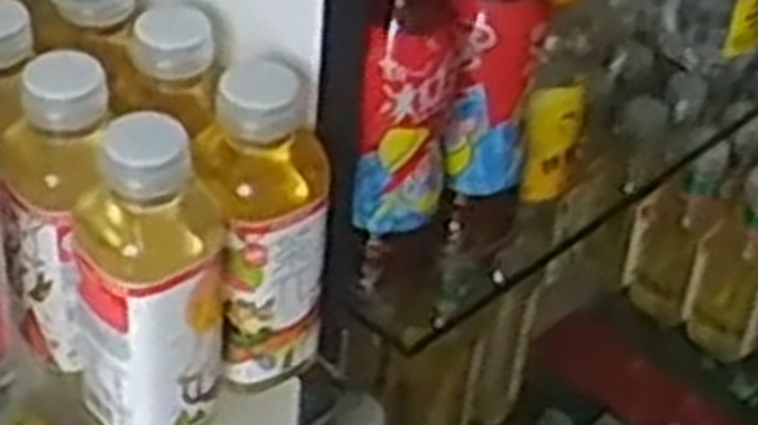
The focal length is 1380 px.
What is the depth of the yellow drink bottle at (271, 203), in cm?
69.5
